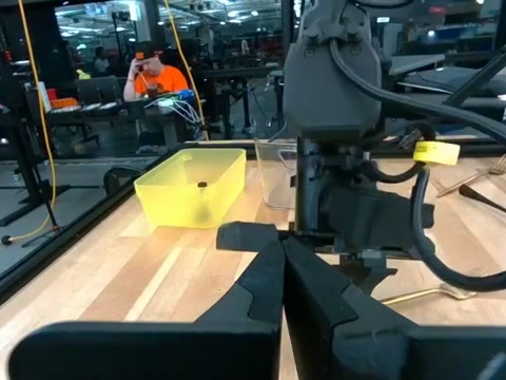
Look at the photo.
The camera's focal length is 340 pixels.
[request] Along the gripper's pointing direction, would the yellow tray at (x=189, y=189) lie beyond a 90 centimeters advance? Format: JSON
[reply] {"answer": false}
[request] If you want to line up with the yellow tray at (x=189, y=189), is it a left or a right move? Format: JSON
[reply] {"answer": "left"}
